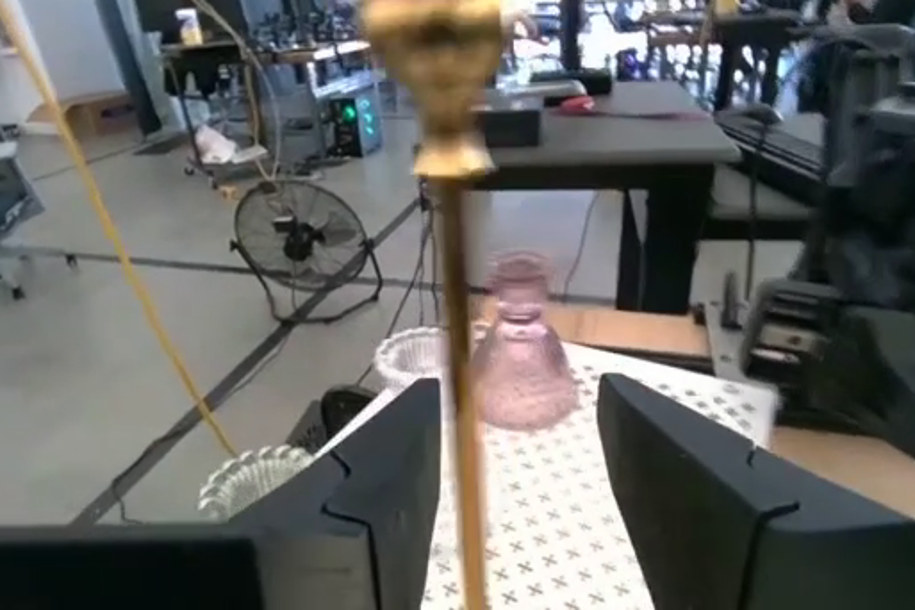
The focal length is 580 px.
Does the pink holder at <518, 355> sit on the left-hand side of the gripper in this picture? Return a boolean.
False
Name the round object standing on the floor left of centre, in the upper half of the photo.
a black floor fan
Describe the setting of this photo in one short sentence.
It is an indoor workspace with a grey floor, desks and equipment.
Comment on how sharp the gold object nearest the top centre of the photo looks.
blurry and out of focus
